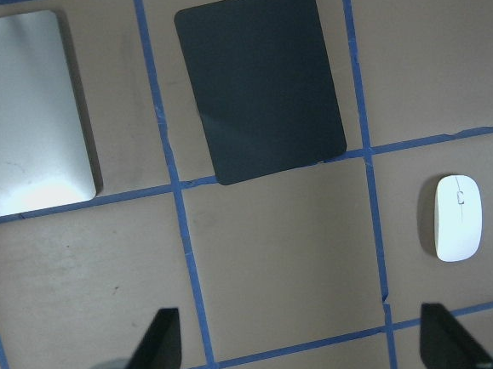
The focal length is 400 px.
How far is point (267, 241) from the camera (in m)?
0.496
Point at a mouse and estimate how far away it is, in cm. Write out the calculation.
Location: (458, 205)
Edges: (458, 175), (458, 260)
Size in the image = 260 - 175 = 85 px
True size ≈ 11.1 cm
Depth = focal length × true size / size in the image = 400 × 11.1 / 85 = 52.2 cm
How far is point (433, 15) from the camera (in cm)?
48.1
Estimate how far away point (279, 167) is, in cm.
48.4
